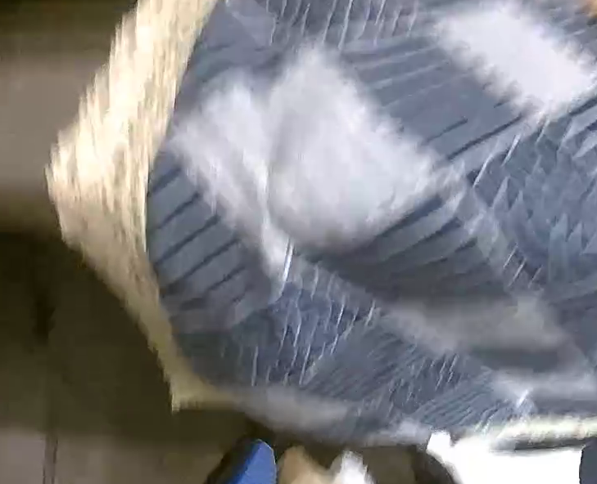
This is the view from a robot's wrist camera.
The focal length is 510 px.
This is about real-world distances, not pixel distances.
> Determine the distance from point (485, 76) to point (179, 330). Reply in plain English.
17.9cm or so.
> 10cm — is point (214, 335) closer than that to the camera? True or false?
false
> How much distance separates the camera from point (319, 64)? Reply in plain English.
Maybe 19.3cm.
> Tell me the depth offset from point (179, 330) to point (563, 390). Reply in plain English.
Just about 11.6cm.
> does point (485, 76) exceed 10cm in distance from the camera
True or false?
true
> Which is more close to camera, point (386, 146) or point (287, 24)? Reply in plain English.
The nearer one is point (386, 146).
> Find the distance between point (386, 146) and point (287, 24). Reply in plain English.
Looks like 7.7cm.
